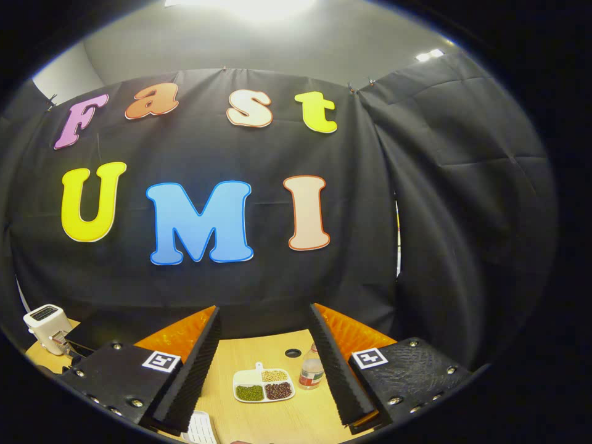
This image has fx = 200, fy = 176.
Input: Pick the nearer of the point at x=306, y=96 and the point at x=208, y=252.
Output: The point at x=208, y=252
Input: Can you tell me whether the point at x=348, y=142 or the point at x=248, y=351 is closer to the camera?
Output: The point at x=248, y=351
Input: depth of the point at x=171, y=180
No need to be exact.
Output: 51 centimeters
